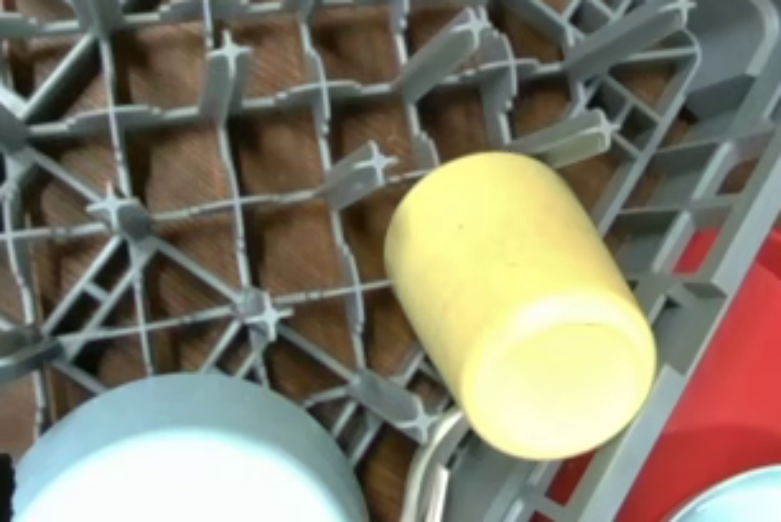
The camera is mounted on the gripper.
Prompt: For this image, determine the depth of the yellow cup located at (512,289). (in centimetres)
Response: Around 22.8 centimetres

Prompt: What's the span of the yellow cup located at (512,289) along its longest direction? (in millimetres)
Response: Around 100 millimetres

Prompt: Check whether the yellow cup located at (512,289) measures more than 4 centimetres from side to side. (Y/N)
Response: Y

